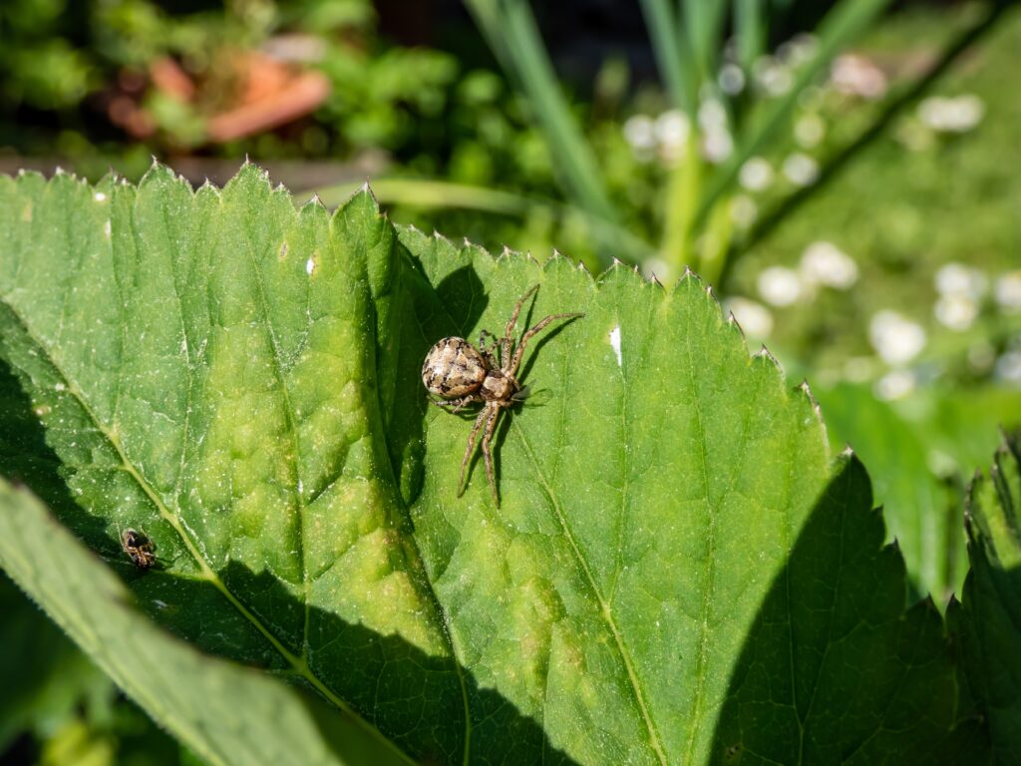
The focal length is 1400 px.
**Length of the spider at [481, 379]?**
approx. 0.016 metres

